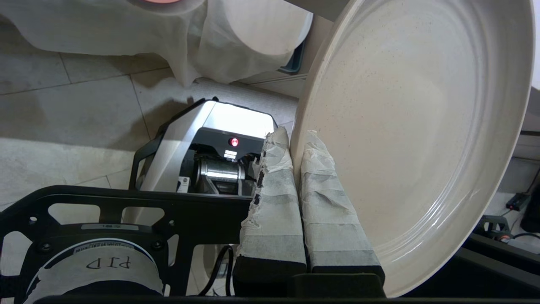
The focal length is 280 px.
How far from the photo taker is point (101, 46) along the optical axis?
0.559 metres

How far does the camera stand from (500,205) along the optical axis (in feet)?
7.240

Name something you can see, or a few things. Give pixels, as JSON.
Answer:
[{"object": "plate", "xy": [413, 127]}]
